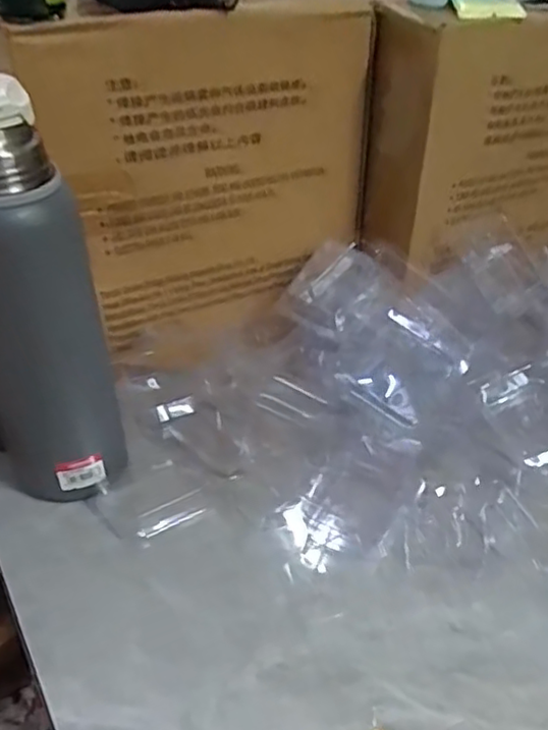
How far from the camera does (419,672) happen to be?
38.4cm

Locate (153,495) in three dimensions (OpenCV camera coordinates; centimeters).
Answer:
(-9.0, 10.0, 51.0)

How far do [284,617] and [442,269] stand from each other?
38.2cm

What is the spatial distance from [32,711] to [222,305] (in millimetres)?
473

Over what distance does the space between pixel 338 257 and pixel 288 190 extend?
0.238 feet

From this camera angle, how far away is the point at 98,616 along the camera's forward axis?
42.8 cm

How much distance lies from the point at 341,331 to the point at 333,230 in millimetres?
106

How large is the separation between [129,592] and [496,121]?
0.491 meters

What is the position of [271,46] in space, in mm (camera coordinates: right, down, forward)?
(2, -228, 554)

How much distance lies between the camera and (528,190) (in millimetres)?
687

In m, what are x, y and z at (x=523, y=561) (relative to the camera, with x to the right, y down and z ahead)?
(0.180, 0.141, 0.452)

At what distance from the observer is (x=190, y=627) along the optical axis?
0.414m

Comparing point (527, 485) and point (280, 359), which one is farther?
point (280, 359)

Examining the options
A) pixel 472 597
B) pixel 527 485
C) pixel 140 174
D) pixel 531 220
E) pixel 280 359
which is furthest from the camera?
pixel 531 220

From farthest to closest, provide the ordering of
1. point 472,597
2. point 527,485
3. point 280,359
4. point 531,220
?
point 531,220, point 280,359, point 527,485, point 472,597

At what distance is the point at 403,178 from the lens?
0.619 meters

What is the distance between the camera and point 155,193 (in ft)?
1.847

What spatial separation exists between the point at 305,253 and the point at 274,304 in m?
0.060

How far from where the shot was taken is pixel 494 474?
0.509 m

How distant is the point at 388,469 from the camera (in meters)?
0.522

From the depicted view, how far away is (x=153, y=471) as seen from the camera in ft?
1.729

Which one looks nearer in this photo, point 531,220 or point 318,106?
point 318,106
